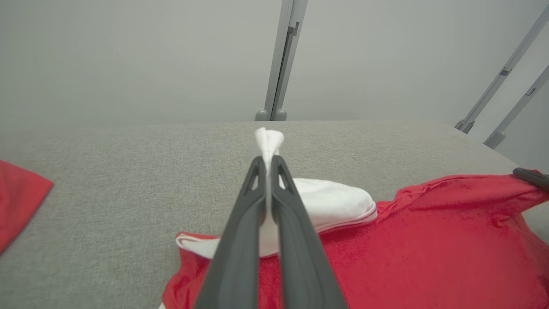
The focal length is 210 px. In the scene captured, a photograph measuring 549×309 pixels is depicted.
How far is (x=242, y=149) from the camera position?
298 millimetres

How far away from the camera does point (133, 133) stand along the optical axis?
298 millimetres

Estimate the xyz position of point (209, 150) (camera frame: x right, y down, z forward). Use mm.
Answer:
(-88, 1, 286)

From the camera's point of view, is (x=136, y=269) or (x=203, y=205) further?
(x=203, y=205)

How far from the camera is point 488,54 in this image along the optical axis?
79.9 cm

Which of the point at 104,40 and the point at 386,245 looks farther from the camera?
the point at 104,40

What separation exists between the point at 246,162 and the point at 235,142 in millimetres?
48

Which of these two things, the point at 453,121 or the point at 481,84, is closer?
the point at 481,84

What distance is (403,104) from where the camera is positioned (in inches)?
33.60

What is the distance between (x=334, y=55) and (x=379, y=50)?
0.161m

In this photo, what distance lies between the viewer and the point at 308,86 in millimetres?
676

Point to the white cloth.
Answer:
(269,139)

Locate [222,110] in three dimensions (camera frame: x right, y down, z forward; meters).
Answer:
(-0.156, -0.118, 0.636)

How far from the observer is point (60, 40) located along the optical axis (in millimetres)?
417

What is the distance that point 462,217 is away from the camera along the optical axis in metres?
0.246

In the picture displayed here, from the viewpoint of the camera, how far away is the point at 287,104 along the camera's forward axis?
0.700m

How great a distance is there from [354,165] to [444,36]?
73.9cm

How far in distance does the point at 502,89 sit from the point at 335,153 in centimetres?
111.3
